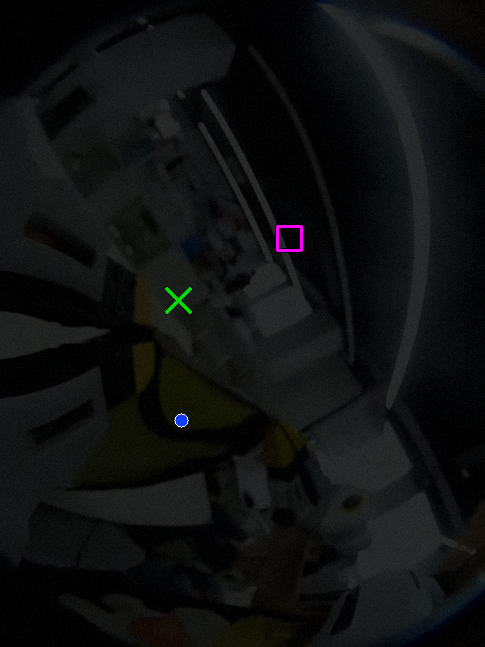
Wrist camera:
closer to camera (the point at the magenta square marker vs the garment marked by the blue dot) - the garment marked by the blue dot
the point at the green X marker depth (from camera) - 2.69 meters
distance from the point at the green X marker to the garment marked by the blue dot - 2.71 meters
